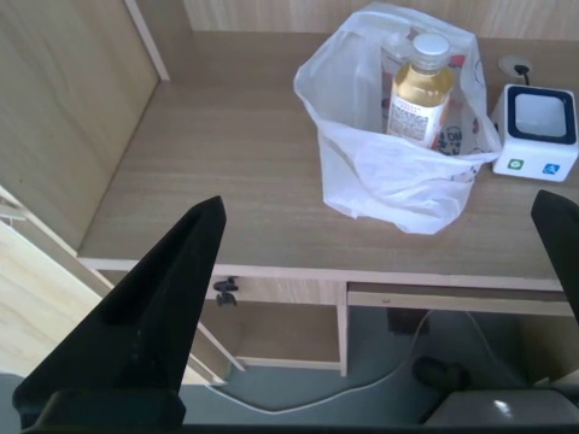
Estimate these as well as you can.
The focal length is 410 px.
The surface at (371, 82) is 30 mm above the table.
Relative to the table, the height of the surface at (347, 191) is 48 mm.
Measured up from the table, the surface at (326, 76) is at 49 mm.
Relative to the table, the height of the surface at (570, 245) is 308 mm.
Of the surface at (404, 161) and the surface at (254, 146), the surface at (404, 161) is higher.
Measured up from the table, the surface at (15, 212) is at 90 mm.
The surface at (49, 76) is 143 mm above the table.
